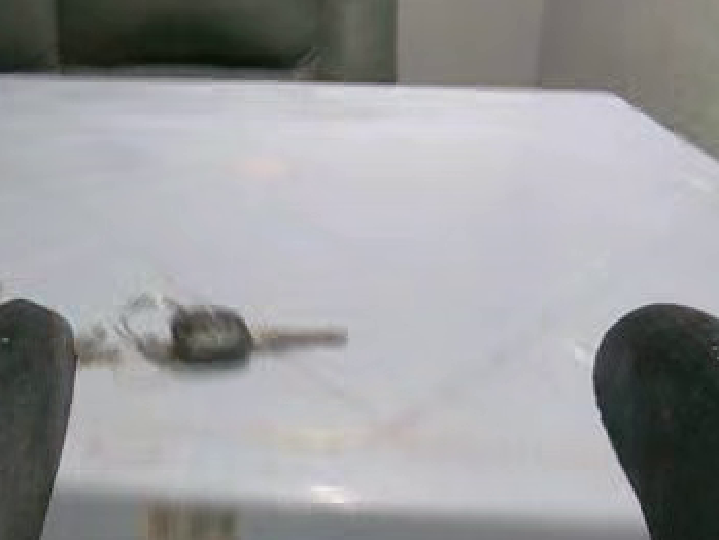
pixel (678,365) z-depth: 9 cm.
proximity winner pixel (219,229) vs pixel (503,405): Pixel (503,405).
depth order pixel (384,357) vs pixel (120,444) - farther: Pixel (384,357).
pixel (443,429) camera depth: 31 cm.
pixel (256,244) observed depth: 48 cm.
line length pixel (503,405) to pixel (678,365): 24 cm.
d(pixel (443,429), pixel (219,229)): 24 cm.
